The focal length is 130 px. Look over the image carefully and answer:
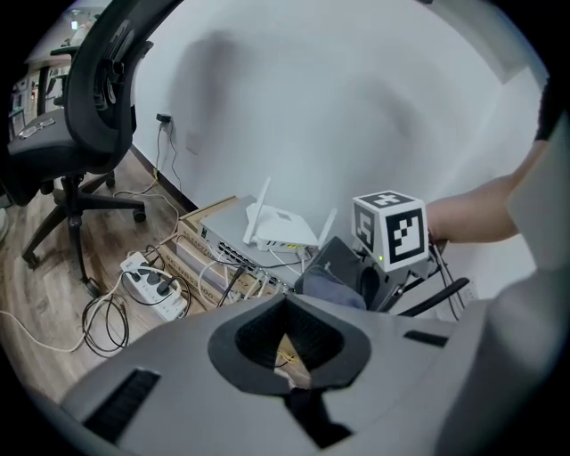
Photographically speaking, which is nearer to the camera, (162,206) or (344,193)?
(344,193)

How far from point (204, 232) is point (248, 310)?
218 mm

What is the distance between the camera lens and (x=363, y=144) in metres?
0.299

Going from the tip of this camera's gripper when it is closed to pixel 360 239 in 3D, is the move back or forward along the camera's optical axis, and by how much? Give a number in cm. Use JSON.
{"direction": "forward", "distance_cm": 6.0}

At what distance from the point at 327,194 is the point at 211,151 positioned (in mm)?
465

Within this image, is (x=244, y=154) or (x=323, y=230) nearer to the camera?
(x=323, y=230)

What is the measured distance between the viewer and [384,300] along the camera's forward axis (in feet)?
0.474

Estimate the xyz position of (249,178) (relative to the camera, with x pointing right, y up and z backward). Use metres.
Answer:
(-0.125, 0.174, -0.452)

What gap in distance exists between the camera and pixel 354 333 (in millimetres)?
51

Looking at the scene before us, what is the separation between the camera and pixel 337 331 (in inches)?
2.18

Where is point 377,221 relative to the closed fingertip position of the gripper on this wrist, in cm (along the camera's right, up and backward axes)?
(8.4, 6.0, -0.9)

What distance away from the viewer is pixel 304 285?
0.213m

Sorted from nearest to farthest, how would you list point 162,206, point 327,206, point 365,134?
point 365,134, point 327,206, point 162,206

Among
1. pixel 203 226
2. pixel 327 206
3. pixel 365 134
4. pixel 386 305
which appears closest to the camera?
pixel 386 305

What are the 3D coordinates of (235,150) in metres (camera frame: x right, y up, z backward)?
(-0.174, 0.271, -0.420)

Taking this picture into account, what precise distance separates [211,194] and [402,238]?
637mm

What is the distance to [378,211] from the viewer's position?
11.4cm

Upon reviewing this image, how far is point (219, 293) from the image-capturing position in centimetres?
29.9

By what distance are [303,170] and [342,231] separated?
0.766 feet

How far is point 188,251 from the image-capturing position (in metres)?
0.284

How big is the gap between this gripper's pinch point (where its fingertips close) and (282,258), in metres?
0.167

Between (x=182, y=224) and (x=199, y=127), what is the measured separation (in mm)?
442

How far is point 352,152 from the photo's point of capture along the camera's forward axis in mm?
320

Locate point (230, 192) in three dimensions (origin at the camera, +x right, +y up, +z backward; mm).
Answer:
(-219, 139, -505)

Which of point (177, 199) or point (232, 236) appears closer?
point (232, 236)

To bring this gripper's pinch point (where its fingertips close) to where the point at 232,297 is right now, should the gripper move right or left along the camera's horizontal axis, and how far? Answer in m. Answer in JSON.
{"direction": "left", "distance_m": 0.138}

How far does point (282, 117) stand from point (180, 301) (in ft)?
1.969
